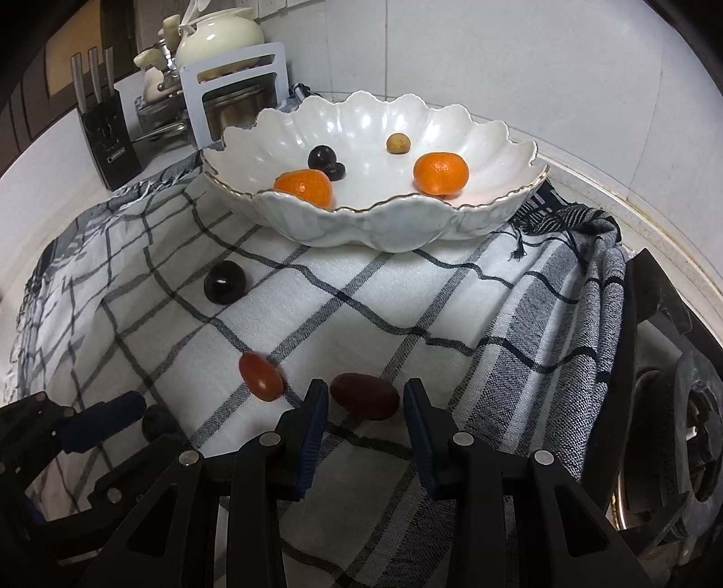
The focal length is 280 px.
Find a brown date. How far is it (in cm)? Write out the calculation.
Position in the image: (365, 396)
Edge pixels: (360, 420), (368, 374)
Size in the image = sqrt((368 - 360)^2 + (420 - 374)^2) = 47 px
True size ≈ 2.1 cm
Distance from the camera = focal length * true size / size in the image = 280 * 2.1 / 47 = 12.5 cm
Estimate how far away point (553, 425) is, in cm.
8.8
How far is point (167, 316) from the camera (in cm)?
16.0
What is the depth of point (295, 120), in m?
0.258
